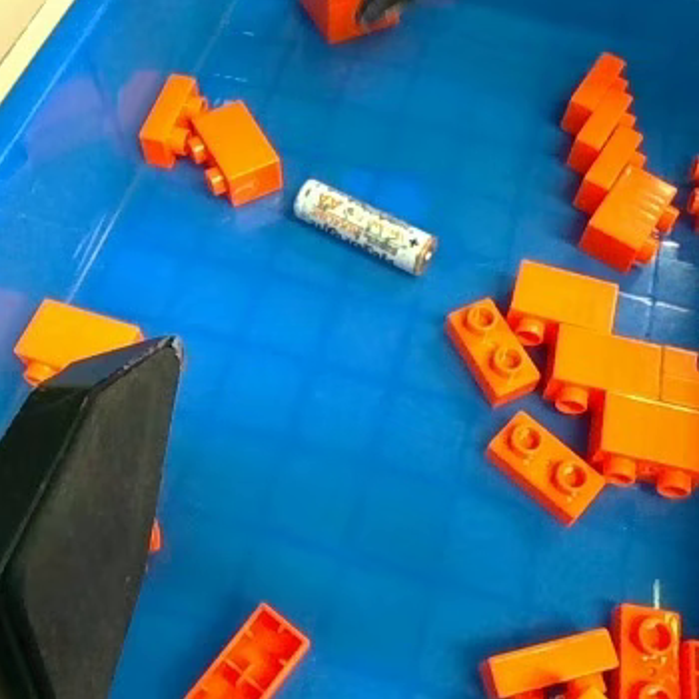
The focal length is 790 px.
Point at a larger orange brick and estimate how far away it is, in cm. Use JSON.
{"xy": [648, 634], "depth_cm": 18.2}
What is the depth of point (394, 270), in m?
0.238
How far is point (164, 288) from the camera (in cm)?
23.0
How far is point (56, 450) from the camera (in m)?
0.069
